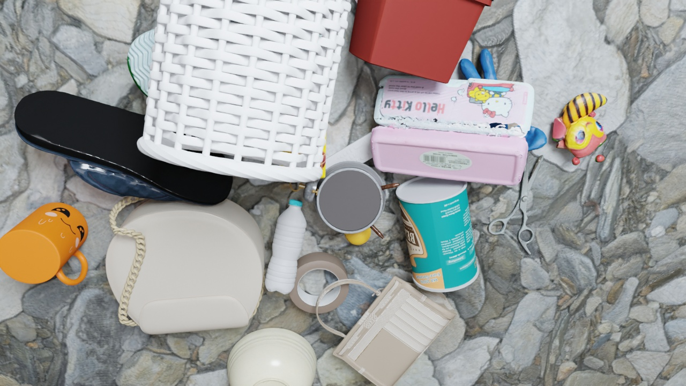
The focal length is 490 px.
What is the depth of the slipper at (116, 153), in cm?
64.8
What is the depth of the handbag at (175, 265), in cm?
70.0
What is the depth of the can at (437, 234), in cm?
71.8
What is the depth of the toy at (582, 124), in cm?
71.3
